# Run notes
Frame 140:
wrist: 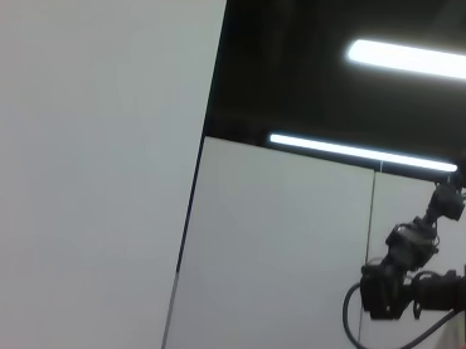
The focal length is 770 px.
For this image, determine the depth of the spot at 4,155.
3.0 ft
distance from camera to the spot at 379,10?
11.3 ft
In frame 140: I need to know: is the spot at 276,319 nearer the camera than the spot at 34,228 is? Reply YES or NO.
NO
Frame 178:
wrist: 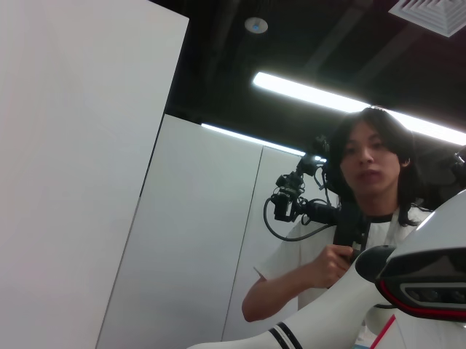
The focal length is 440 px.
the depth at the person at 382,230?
3.2 ft
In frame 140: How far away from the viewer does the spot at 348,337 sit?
4.8 ft
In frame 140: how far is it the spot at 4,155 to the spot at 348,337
2.6 ft
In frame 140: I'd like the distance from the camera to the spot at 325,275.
4.9 ft
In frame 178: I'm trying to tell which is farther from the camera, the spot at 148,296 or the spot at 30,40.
The spot at 148,296
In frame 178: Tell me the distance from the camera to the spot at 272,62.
11.5 ft
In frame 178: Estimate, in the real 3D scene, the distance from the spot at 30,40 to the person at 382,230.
2.7 ft
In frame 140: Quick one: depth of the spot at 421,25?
11.6 ft
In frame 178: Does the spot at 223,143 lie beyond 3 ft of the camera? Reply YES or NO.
YES
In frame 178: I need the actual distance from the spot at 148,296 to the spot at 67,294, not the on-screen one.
1.7 ft
